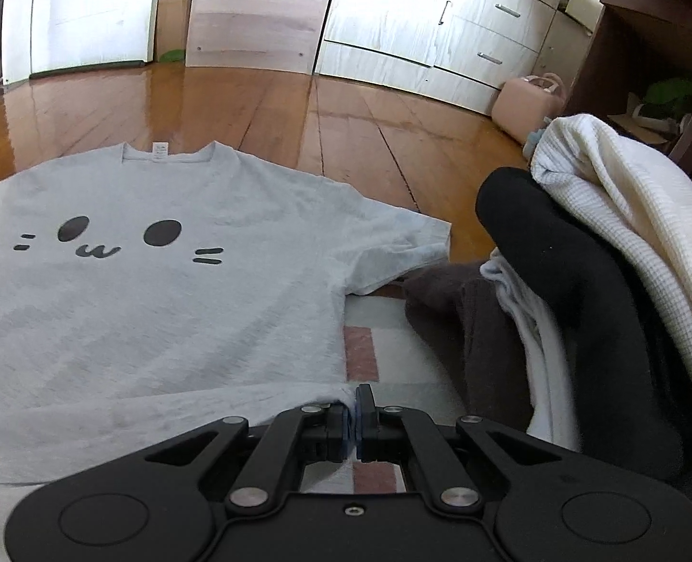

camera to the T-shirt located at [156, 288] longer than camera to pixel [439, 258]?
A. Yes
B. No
B
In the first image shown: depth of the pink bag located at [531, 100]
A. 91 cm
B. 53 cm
A
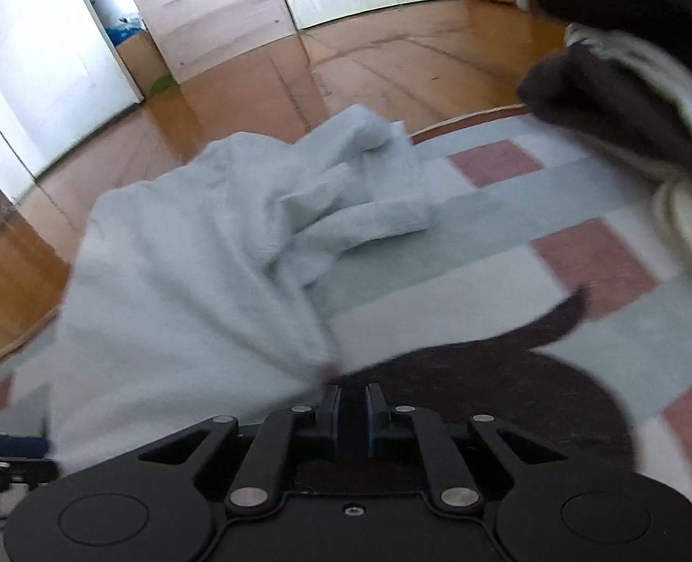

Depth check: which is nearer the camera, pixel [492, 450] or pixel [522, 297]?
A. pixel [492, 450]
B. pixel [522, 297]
A
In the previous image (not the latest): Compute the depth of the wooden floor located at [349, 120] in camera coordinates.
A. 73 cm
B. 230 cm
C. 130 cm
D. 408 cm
A
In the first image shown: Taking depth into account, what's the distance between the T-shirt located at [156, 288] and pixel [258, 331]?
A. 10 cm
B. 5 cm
A
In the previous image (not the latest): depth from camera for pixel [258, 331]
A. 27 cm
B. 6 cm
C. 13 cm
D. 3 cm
A
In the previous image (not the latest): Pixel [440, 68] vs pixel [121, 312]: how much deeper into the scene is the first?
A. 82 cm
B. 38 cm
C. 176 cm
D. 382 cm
A
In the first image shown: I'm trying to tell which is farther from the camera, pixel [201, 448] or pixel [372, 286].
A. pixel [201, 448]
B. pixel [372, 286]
B
